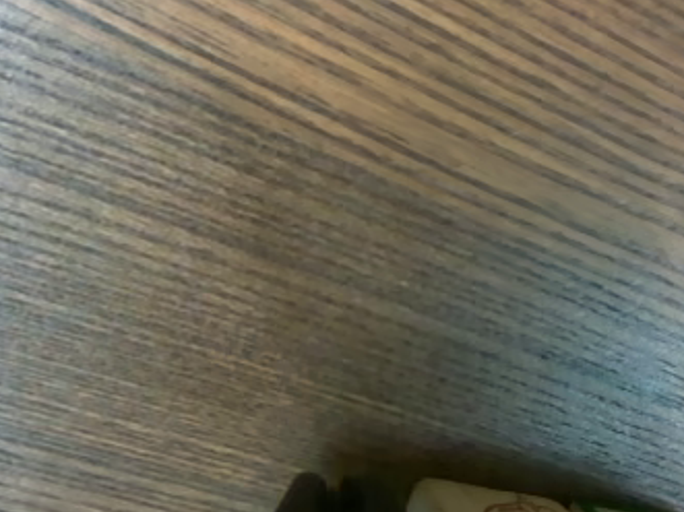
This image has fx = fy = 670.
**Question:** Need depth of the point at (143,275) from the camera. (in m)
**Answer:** 0.101 m

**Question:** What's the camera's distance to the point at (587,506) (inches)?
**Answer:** 4.8 in

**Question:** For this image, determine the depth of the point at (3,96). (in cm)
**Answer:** 9.2 cm

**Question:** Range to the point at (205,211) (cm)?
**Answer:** 10.0 cm

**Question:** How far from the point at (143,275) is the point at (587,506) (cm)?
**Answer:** 8.9 cm

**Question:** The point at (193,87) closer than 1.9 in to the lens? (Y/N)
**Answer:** N

